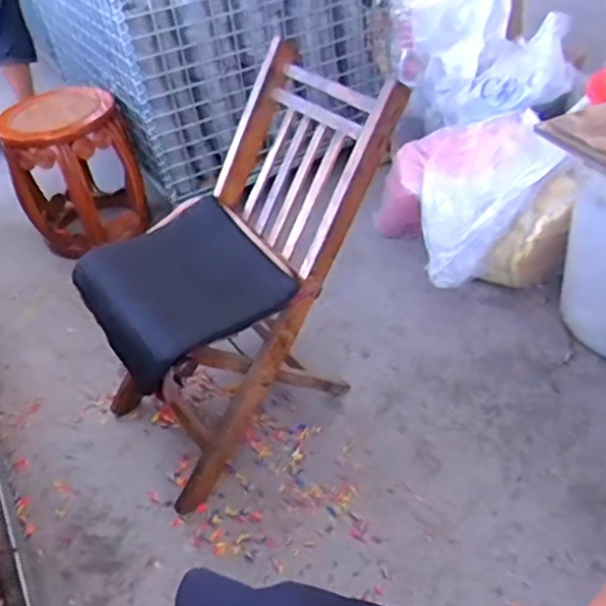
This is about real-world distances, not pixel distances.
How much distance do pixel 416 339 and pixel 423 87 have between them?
80.1 cm

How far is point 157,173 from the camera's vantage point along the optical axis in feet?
5.661

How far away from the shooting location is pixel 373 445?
1.249m

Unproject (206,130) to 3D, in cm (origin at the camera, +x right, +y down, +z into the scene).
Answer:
(-24.8, -44.1, 166.4)

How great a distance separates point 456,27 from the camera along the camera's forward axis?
1.752 m

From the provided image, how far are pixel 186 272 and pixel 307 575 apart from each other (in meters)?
0.546

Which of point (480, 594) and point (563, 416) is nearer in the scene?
point (480, 594)

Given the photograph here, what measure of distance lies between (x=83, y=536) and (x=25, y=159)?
37.40 inches

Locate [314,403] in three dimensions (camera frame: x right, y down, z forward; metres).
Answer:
(0.023, 0.205, 1.325)

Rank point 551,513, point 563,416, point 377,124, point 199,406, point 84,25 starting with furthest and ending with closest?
point 84,25
point 199,406
point 563,416
point 551,513
point 377,124

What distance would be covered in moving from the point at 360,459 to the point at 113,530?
0.463 metres

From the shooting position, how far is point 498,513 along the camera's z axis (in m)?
1.130

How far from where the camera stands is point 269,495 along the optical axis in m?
1.192

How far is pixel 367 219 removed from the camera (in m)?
1.646

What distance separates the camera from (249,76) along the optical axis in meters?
1.632

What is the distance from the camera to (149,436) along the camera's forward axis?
131.1 cm

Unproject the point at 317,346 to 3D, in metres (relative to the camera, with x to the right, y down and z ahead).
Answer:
(0.030, 0.093, 1.388)

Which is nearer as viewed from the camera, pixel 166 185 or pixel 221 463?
pixel 221 463

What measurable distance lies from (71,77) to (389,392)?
1.712 meters

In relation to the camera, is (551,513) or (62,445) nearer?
(551,513)

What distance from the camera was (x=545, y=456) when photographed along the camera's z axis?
3.896 feet

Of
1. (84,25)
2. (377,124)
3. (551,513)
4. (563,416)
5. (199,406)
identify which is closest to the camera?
(377,124)

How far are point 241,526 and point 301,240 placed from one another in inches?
20.22
